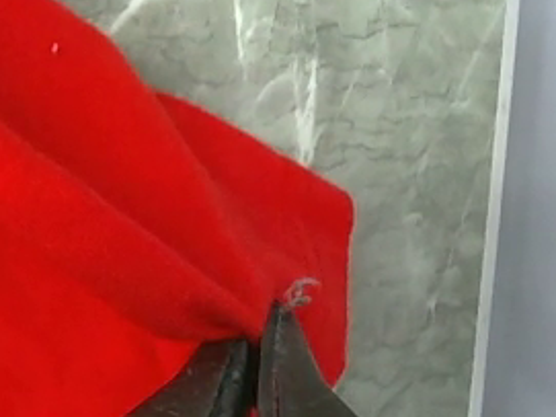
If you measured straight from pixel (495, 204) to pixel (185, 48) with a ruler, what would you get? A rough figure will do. 10 centimeters
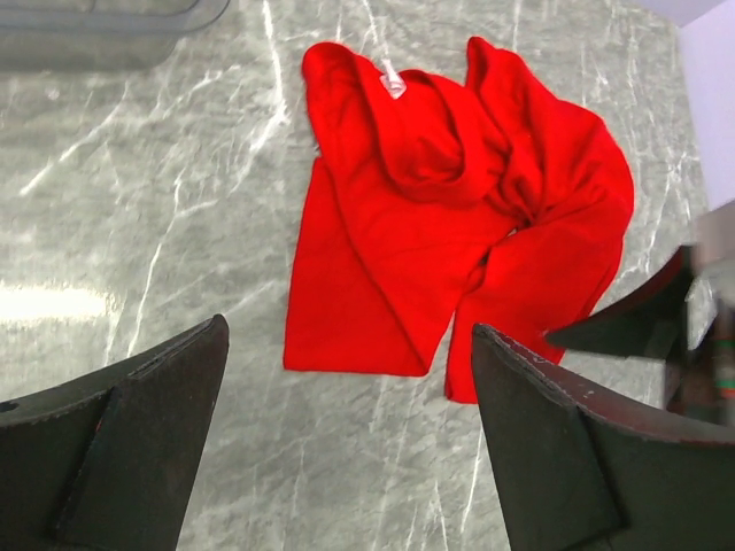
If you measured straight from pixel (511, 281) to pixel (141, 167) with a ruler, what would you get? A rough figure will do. 30 centimeters
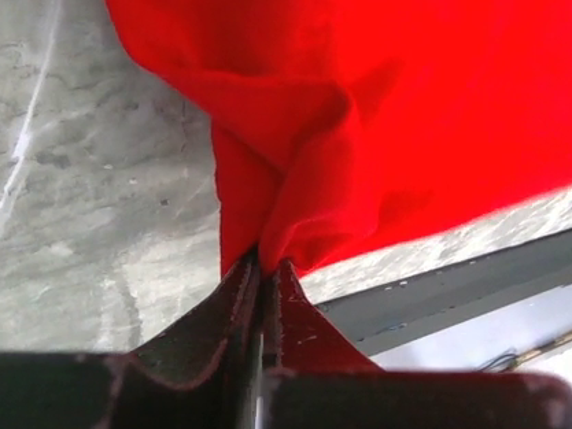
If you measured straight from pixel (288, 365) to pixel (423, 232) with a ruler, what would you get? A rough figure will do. 14 centimeters
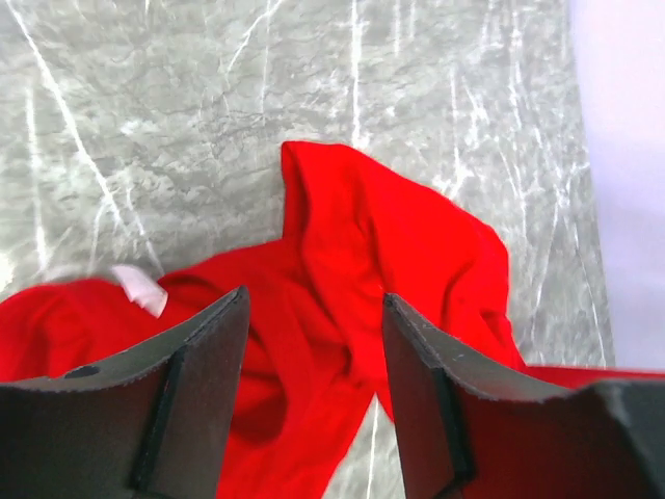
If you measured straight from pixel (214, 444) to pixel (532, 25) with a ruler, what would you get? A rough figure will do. 52 centimeters
